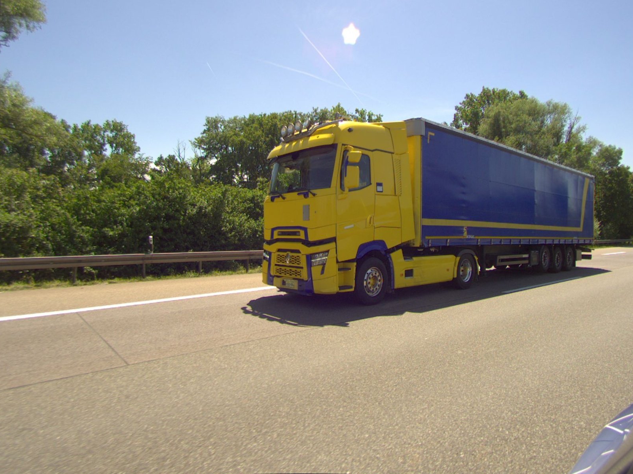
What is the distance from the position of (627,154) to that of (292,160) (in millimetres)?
57943

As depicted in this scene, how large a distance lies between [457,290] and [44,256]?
39.8 feet

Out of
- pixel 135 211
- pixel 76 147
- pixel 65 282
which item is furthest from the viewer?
pixel 76 147

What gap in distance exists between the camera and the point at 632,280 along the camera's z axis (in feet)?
42.3

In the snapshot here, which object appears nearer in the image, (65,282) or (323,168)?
(323,168)

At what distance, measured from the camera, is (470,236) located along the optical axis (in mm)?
10783

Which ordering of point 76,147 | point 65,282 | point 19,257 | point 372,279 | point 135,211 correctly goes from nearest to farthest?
1. point 372,279
2. point 19,257
3. point 65,282
4. point 135,211
5. point 76,147

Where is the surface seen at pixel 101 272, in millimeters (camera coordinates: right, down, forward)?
(-7262, 1151, 13054)

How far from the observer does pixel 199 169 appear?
2925 inches

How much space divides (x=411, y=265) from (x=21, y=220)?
37.9 feet

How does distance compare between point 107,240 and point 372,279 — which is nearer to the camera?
point 372,279

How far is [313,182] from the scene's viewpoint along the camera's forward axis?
10.3m

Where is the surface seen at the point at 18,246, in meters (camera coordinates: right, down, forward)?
(-9.10, 0.29, 11.68)

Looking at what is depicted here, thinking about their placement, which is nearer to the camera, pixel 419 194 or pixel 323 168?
pixel 419 194

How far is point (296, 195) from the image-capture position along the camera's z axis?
8.75 m

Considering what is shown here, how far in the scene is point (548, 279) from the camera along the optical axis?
511 inches

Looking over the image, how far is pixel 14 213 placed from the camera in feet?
42.4

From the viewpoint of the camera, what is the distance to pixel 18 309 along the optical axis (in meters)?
7.53

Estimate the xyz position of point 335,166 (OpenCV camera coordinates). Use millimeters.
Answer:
(477, -1710, 9815)

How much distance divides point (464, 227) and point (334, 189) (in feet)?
14.7

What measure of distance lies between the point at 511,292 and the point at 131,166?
247 feet

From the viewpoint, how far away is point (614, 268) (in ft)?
54.6

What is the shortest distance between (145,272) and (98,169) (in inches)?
2672
